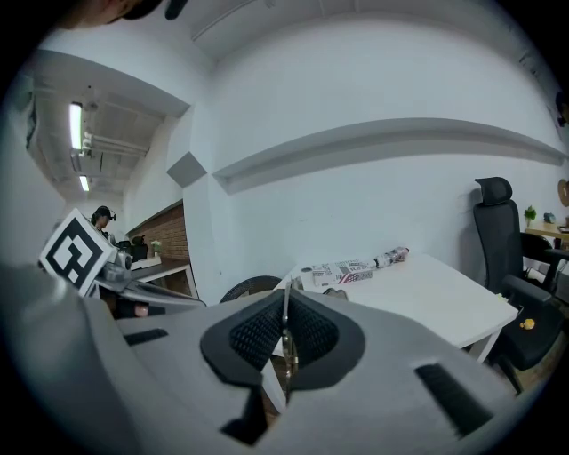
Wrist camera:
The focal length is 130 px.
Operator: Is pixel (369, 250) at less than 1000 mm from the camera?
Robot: Yep.
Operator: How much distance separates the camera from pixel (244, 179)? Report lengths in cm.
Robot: 98.2 cm.
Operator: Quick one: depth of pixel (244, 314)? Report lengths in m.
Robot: 0.063 m.
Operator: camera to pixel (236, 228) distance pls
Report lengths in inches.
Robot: 40.9 in.
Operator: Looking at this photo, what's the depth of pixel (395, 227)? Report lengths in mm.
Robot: 630 mm.
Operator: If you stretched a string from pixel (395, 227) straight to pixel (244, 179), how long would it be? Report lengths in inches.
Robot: 41.5 in.
